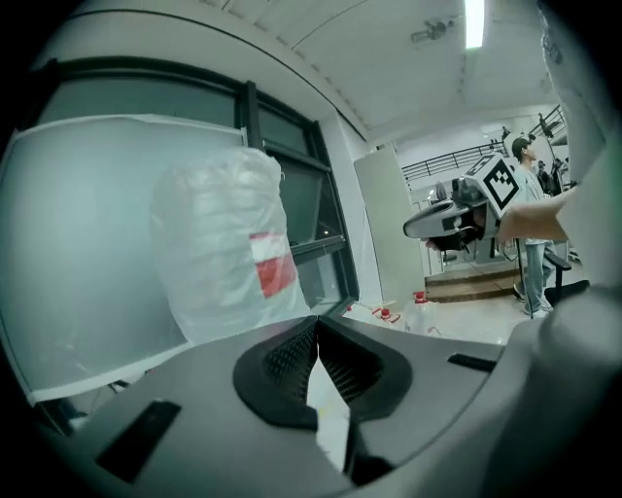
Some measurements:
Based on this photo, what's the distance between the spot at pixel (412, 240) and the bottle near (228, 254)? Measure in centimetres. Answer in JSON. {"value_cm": 137.3}
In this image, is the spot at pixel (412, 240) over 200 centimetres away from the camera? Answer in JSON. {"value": false}
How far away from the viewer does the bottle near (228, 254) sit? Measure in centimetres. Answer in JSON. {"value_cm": 19.2}
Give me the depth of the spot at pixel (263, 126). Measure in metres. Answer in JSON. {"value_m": 1.053}
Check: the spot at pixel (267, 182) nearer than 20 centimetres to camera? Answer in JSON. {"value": false}
